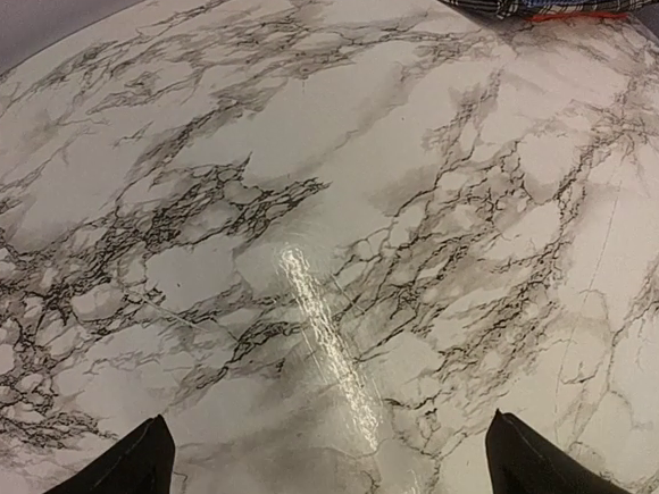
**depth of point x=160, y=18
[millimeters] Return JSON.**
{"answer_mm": 318}

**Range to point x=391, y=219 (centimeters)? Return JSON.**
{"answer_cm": 23.1}

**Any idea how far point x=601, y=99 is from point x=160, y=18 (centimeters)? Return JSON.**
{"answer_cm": 44.5}

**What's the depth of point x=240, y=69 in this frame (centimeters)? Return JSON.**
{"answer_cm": 28.3}

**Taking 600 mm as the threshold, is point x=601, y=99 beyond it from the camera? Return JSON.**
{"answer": false}

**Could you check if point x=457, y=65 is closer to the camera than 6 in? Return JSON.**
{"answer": false}

